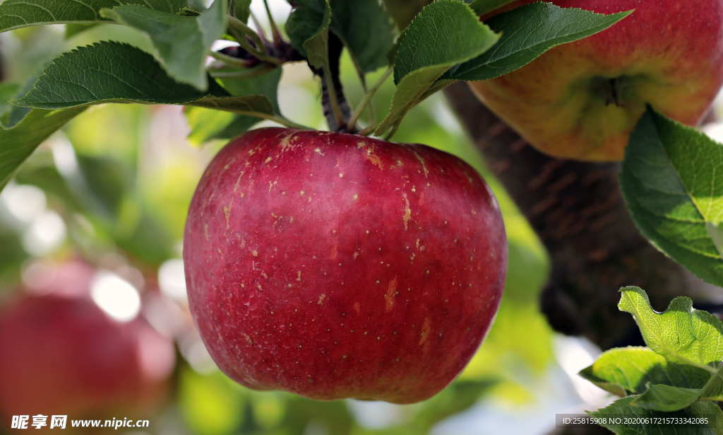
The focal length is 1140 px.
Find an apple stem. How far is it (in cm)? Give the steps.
Pixel: (334, 90)
Opposite edges: (329, 34), (338, 131)
Apparent span = √((338 − 329)² + (131 − 34)²) = 97 px
Physical span ≈ 2.6 cm
Distance = focal length × physical span / apparent span = 1140 × 2.6 / 97 = 30.6 cm
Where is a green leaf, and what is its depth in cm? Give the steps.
Pixel: (126, 83)
Opposite edges: (42, 74), (267, 98)
Apparent span = √((267 − 42)² + (98 − 74)²) = 226 px
Physical span ≈ 5.4 cm
Distance = focal length × physical span / apparent span = 1140 × 5.4 / 226 = 27.2 cm
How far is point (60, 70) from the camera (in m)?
0.27
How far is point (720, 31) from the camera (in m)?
0.29
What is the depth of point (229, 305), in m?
0.28
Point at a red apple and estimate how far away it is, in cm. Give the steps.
Pixel: (342, 265)
Opposite edges: (183, 245), (503, 284)
Apparent span = √((503 − 183)² + (284 − 245)²) = 322 px
Physical span ≈ 7.8 cm
Distance = focal length × physical span / apparent span = 1140 × 7.8 / 322 = 27.6 cm
